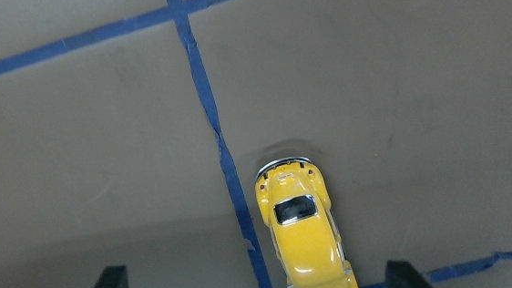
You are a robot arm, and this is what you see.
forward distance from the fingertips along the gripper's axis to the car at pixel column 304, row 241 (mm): 107
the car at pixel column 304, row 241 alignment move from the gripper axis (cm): right: 4.0 / down: 3.1
